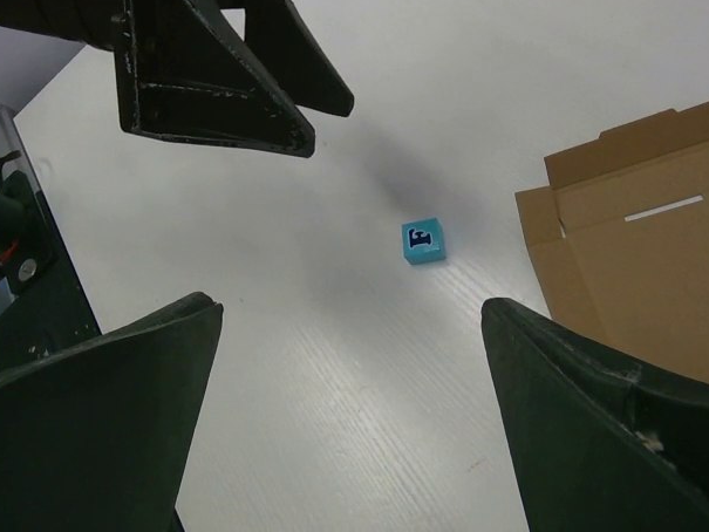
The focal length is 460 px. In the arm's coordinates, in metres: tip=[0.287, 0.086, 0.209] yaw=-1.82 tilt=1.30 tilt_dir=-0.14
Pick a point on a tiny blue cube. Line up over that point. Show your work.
Tiny blue cube: pixel (421, 236)
Spot straight below the gripper: (460, 380)
Offset right in the picture ≈ -0.018 m
Offset up in the picture ≈ 0.108 m
Picture right, in the arm's axes = (cos(yaw), sin(yaw)) = (cos(-1.82), sin(-1.82)) = (-0.247, -0.969)
Picture up, in the arm's axes = (-sin(yaw), cos(yaw)) = (0.969, -0.247)
Move = offset right · picture right + offset up · picture up = -0.018 · (-0.247, -0.969) + 0.108 · (0.969, -0.247) = (0.109, -0.009) m
Goal = tip + move = (0.287, 0.086) + (0.109, -0.009) = (0.396, 0.077) m
Distance to move = √(0.109² + (-0.009)²) = 0.109 m
Lined up before the move (within 0.02 m)? 0.109 ≥ 0.02, so no
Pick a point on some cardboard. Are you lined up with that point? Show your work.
Cardboard: pixel (645, 285)
Spot straight below the gripper: (460, 380)
Offset right in the picture ≈ 0.127 m
Offset up in the picture ≈ 0.054 m
Picture right, in the arm's axes = (cos(yaw), sin(yaw)) = (cos(-1.82), sin(-1.82)) = (-0.247, -0.969)
Picture up, in the arm's axes = (-sin(yaw), cos(yaw)) = (0.969, -0.247)
Move = offset right · picture right + offset up · picture up = 0.127 · (-0.247, -0.969) + 0.054 · (0.969, -0.247) = (0.021, -0.136) m
Goal = tip + move = (0.287, 0.086) + (0.021, -0.136) = (0.308, -0.050) m
Distance to move = √(0.021² + (-0.136)²) = 0.138 m
Lined up (within 0.02 m)? 0.138 ≥ 0.02, so no
